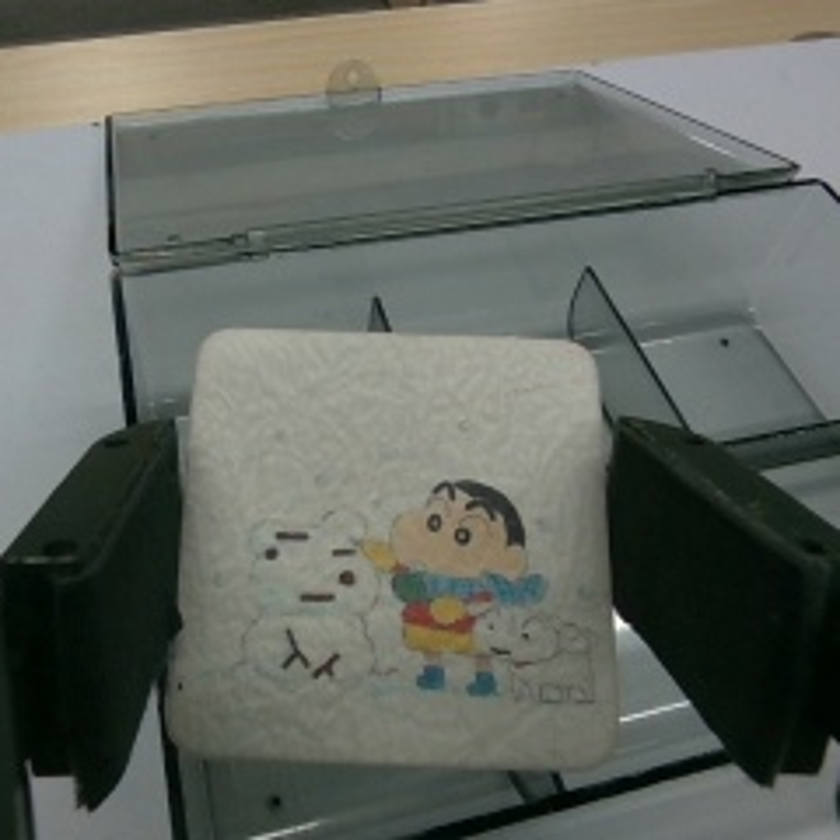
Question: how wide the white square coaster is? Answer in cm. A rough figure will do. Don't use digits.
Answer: five centimetres

